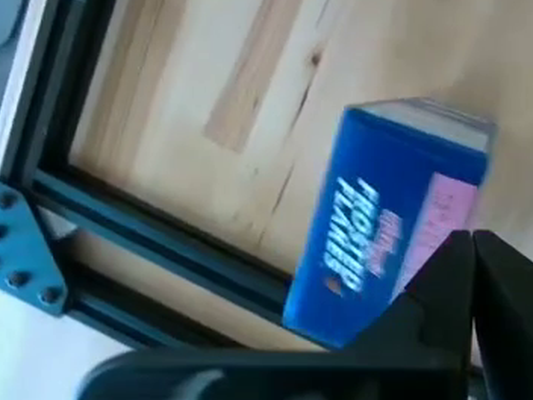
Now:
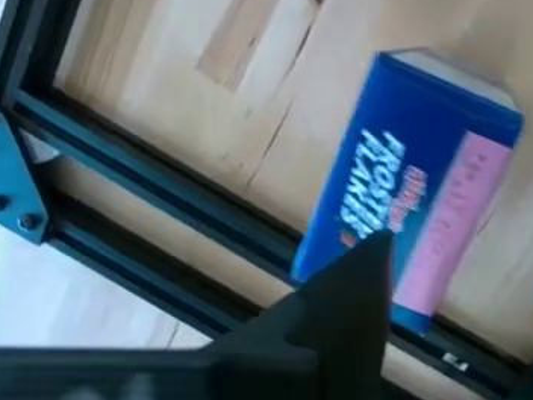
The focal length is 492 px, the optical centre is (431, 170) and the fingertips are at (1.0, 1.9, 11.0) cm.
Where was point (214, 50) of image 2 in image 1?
[218, 116]
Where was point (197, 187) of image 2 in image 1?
[209, 248]
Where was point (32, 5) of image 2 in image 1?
[46, 90]
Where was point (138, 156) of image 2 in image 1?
[151, 224]
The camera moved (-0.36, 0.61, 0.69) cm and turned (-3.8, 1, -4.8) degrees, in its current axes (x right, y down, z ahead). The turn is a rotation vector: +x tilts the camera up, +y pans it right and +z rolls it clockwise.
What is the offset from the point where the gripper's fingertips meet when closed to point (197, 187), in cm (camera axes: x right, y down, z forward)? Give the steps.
In image 1: (209, 248)
Lens distortion: small
Without the rotation = (209, 248) rotated by (3.8, -1, 4.8) degrees = (196, 196)
Disparity in y = 196 - 187 = 9 px, too small to triangulate
Depth ≈ 26.3 cm
Right of the camera = (x - centre x) · depth / focal length = (197 - 431) · 26.3 / 492 = -12.5 cm
Down from the camera = (y - centre y) · depth / focal length = (187 - 170) · 26.3 / 492 = 0.9 cm
From the fingertips = (right, down, depth) - fingertips = (-12.5, 0.9, 26.3) - (1.0, 1.9, 11.0) = (-13.5, -1.0, 15.3) cm
Between the fingers? no
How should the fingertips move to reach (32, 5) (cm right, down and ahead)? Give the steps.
In image 1: (46, 90)
Lens distortion: small, but there's too little parallax to triangulate reliably
Depth ≈ 24.1 cm
Right of the camera ≈ -19.9 cm
Down from the camera ≈ -8.2 cm
From the fingertips = (right, down, depth) - fingertips = (-19.9, -8.2, 24.1) - (1.0, 1.9, 11.0) = (-20.9, -10.1, 13.1) cm
Between the fingers? no
